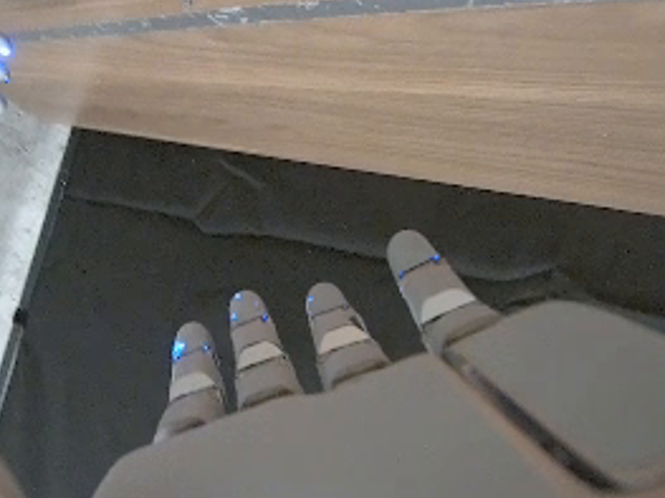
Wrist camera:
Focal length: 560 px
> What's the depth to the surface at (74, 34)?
0.503 m.
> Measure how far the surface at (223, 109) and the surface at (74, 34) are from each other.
About 0.164 m, straight-line.
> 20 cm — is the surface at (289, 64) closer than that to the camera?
no
